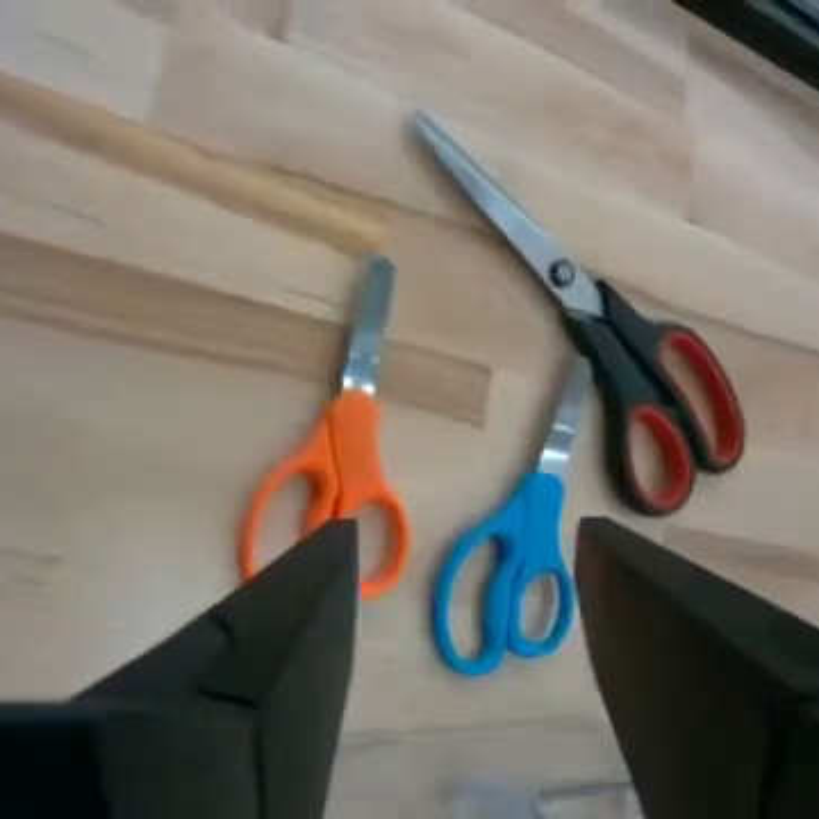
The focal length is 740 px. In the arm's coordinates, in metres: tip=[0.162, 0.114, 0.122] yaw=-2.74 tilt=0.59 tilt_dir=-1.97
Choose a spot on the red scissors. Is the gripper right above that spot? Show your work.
Red scissors: pixel (654, 356)
Spot straight below the gripper: (244, 495)
Offset right in the image ≈ 0.168 m
Offset up in the image ≈ 0.053 m
Image right, in the arm's axes = (cos(yaw), sin(yaw)) = (cos(-2.74), sin(-2.74)) = (-0.920, -0.391)
Image up, in the arm's axes = (-sin(yaw), cos(yaw)) = (0.391, -0.920)
Move = offset right × image right + offset up × image up = 0.168 × (-0.920, -0.391) + 0.053 × (0.391, -0.920) = (-0.134, -0.114) m
New position = tip + move = (0.162, 0.114) + (-0.134, -0.114) = (0.028, 0.000) m
Distance to move = √((-0.134)² + (-0.114)²) = 0.176 m
Lined up (within 0.02 m)? 0.176 ≥ 0.02, so no
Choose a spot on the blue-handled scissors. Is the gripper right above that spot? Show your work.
Blue-handled scissors: pixel (522, 526)
Spot straight below the gripper: (244, 495)
Offset right in the image ≈ 0.104 m
Offset up in the image ≈ -0.015 m
Image right, in the arm's axes = (cos(yaw), sin(yaw)) = (cos(-2.74), sin(-2.74)) = (-0.920, -0.391)
Image up, in the arm's axes = (-sin(yaw), cos(yaw)) = (0.391, -0.920)
Move = offset right × image right + offset up × image up = 0.104 × (-0.920, -0.391) + (-0.015) × (0.391, -0.920) = (-0.102, -0.027) m
New position = tip + move = (0.162, 0.114) + (-0.102, -0.027) = (0.060, 0.087) m
Distance to move = √((-0.102)² + (-0.027)²) = 0.106 m
Lined up (within 0.02 m)? 0.106 ≥ 0.02, so no
